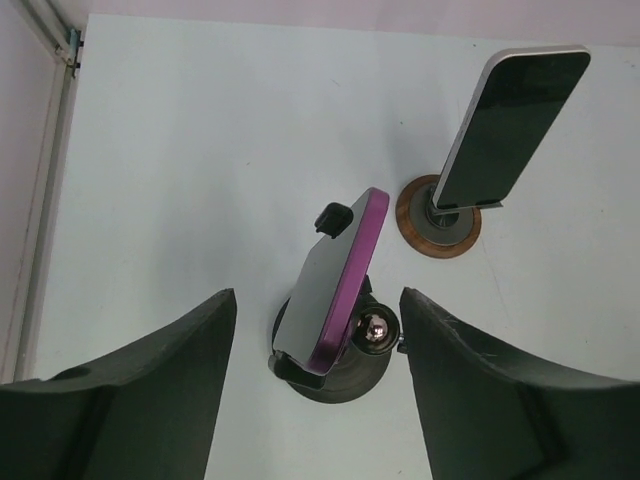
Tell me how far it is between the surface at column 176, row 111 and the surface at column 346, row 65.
Roughly 201 millimetres
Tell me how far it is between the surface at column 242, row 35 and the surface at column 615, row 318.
Roughly 521 millimetres
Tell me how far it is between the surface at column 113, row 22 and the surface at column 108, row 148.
Roughly 158 millimetres
